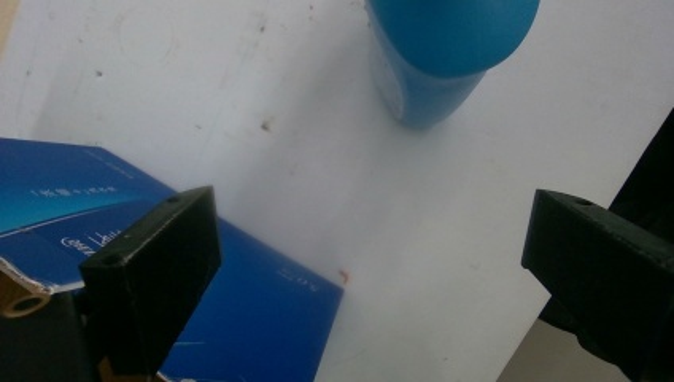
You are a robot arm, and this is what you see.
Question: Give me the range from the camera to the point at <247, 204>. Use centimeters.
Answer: about 29 cm

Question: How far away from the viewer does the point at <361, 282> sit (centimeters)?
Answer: about 28 cm

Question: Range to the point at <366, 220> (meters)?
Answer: about 0.27 m

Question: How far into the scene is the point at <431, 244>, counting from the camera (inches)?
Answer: about 11 in

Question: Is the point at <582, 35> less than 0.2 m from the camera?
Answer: no

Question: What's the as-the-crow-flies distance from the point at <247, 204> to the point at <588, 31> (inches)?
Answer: about 11 in

